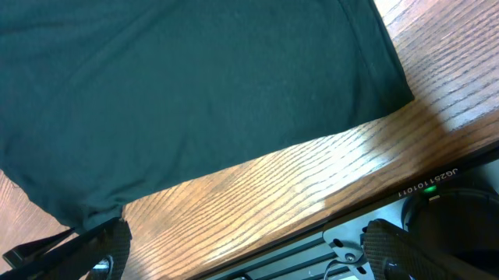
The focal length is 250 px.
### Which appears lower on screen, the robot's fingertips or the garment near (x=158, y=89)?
the robot's fingertips

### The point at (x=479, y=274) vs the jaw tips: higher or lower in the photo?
lower

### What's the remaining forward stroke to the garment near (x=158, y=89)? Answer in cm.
approx. 20.3 cm

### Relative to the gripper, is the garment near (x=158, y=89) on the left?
yes

